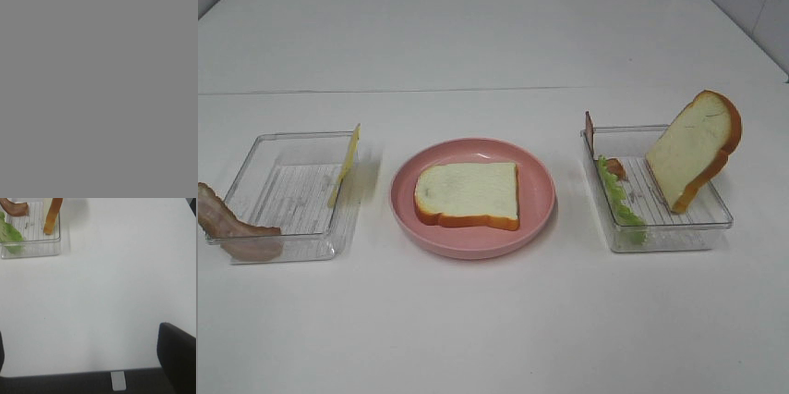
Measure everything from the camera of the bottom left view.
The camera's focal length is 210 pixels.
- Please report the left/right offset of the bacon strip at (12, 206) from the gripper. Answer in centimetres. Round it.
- Taken left-right from the claw, the bacon strip at (12, 206) is located 13 cm to the left.
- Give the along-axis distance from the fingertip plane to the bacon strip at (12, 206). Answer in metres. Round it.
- Ignoring sideways offset, the bacon strip at (12, 206) is ahead of the fingertips along the tool axis by 0.40 m.
